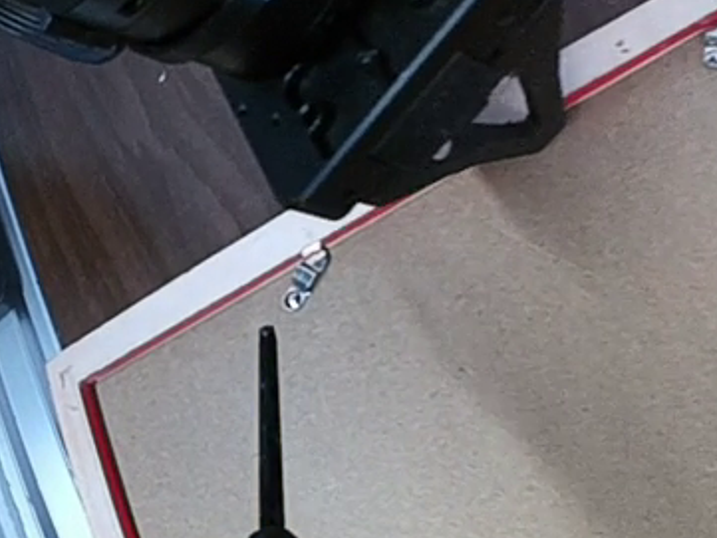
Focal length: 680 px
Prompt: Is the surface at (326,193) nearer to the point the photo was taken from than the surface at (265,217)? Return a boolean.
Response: True

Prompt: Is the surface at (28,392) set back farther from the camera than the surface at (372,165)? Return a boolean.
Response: True

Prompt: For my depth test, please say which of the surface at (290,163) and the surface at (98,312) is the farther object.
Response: The surface at (98,312)

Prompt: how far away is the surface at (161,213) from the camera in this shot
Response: 10.8 in

